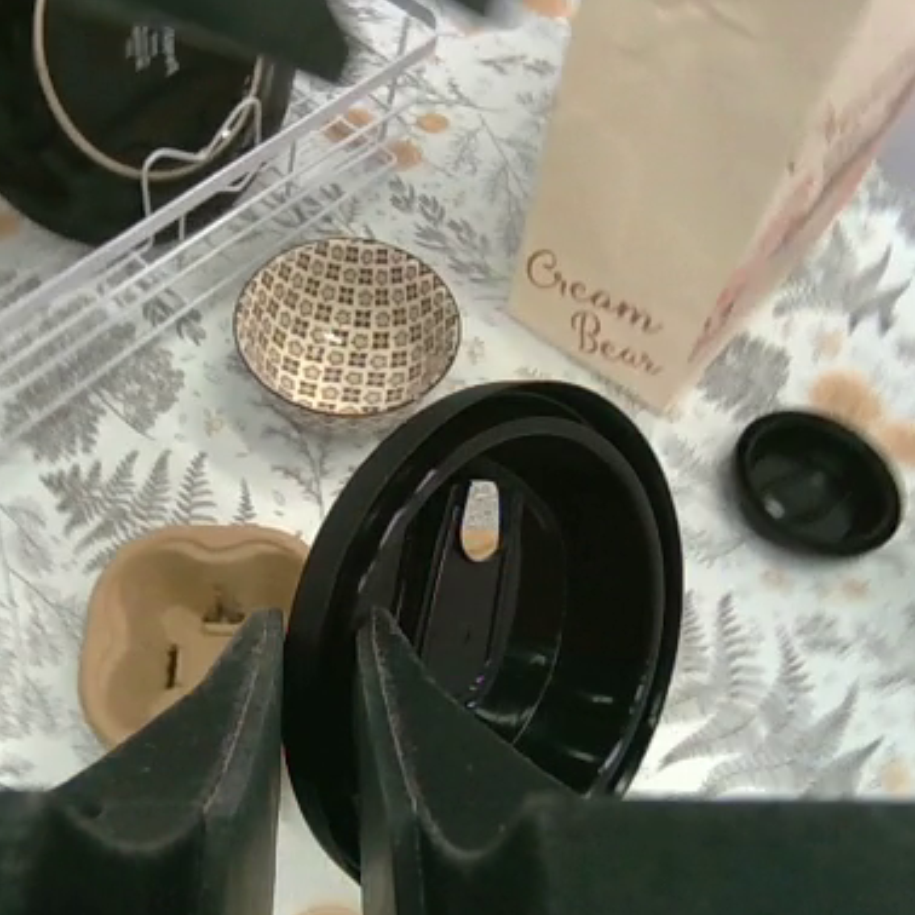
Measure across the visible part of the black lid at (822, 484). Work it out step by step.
Real size: about 8.6 cm
Edge pixels: (737, 484), (896, 484)
Apparent size = 896 - 737 = 159 px
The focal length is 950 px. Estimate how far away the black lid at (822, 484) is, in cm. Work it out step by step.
Distance = focal length * real size / apparent size = 950 * 8.6 / 159 = 51.4 cm
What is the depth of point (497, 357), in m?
0.558
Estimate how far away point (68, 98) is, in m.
0.483
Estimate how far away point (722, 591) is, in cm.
48.9
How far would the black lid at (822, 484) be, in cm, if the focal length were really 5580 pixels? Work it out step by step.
Distance = focal length * real size / apparent size = 5580 * 8.6 / 159 = 301.8 cm
